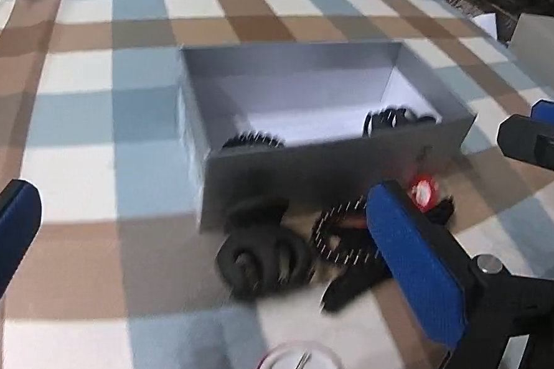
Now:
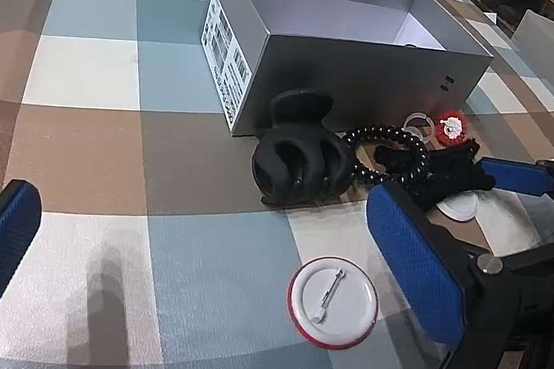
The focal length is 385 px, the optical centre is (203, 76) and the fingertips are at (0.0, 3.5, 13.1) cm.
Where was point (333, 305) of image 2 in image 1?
out of view
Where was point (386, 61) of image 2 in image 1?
[350, 152]
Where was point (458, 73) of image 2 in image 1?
[437, 140]
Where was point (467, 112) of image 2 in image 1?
[458, 155]
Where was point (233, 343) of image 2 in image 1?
out of view
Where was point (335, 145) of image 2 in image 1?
[292, 243]
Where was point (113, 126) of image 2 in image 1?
[94, 237]
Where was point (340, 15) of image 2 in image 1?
[316, 86]
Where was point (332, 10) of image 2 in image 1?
[307, 84]
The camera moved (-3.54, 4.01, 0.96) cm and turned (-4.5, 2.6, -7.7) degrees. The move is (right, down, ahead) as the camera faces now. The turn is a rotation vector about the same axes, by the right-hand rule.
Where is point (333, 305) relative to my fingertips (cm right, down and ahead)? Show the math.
Same point in image 1: out of view, so can't triangulate
Depth ≈ 13.3 cm
Right of the camera ≈ 5.4 cm
Down from the camera ≈ 9.6 cm
From the fingertips = (right, down, depth) - fingertips = (5.4, 9.6, 13.3) - (0.0, 3.5, 13.1) = (5.4, 6.1, 0.2) cm
Is that point where the fingertips would close? no
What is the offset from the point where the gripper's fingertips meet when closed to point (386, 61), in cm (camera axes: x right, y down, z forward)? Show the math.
Same point in image 1: (350, 152)
Lens distortion: too large to triangulate
Depth ≈ 18.7 cm
Right of the camera ≈ 9.7 cm
Down from the camera ≈ -0.8 cm
From the fingertips = (right, down, depth) - fingertips = (9.7, -0.8, 18.7) - (0.0, 3.5, 13.1) = (9.7, -4.3, 5.6) cm
Is that point where the fingertips would close? no
